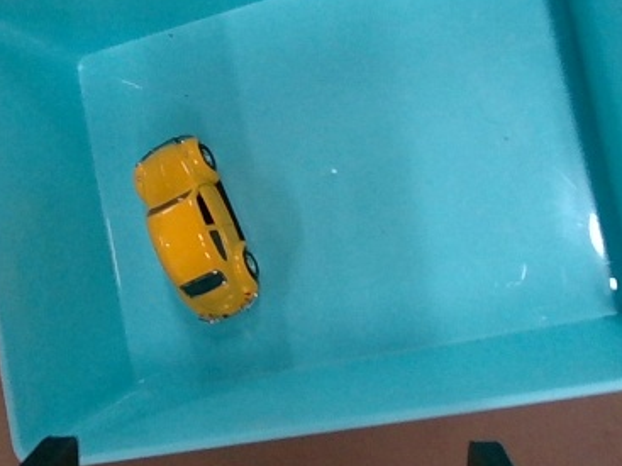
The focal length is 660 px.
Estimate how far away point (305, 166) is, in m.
0.383
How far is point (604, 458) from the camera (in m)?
0.344
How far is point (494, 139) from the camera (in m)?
0.357
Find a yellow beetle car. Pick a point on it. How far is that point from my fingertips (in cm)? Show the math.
Where the fingertips would meet: pixel (275, 453), depth ≈ 16.4 cm
Yellow beetle car: pixel (194, 227), depth ≈ 35.6 cm
Forward = object depth - fingertip depth = 35.6 - 16.4 = 19.2 cm
Right of the fingertips ≈ -5.6 cm
Down from the fingertips ≈ -5.0 cm
Straight-line distance = sqrt(forward^2 + right^2 + down^2) = sqrt(19.2^2 + (-5.6)^2 + (-5.0)^2) = 20.6 cm
